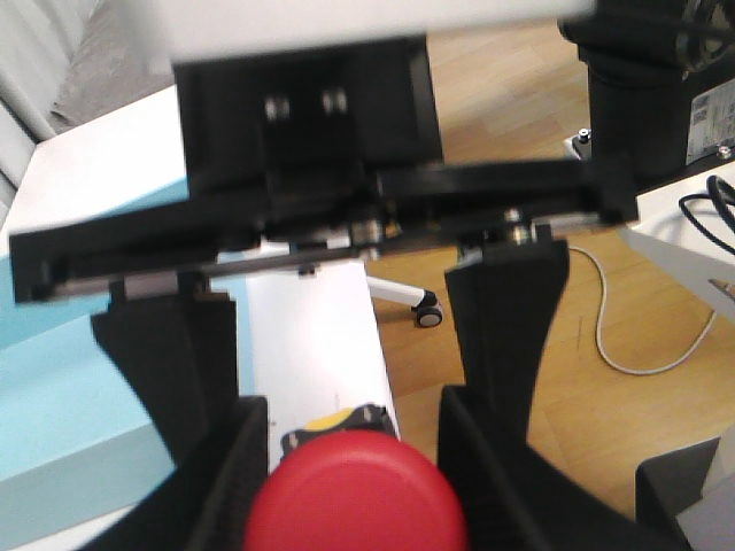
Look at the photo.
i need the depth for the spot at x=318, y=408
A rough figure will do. 43 cm
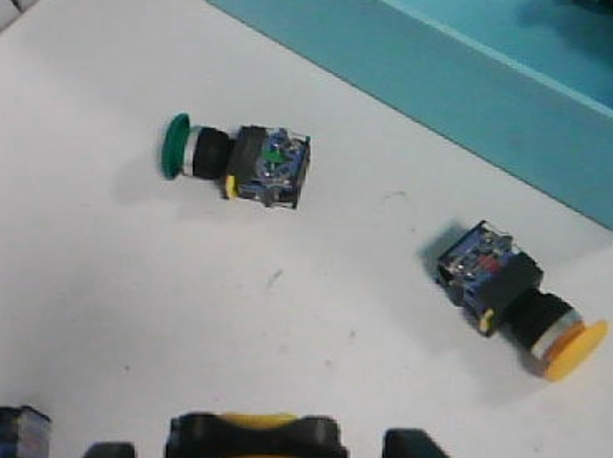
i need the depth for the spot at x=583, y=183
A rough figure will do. 39 cm
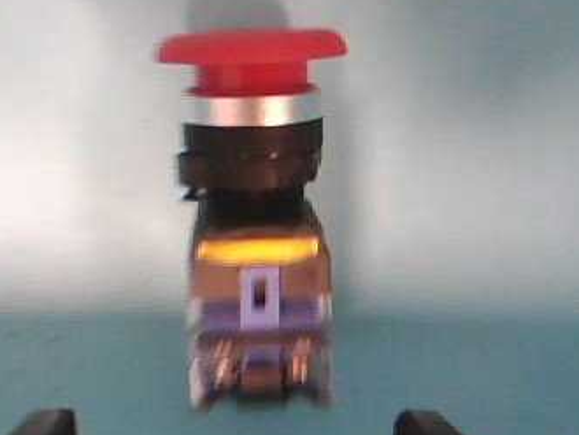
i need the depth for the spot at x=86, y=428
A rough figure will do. 22 cm
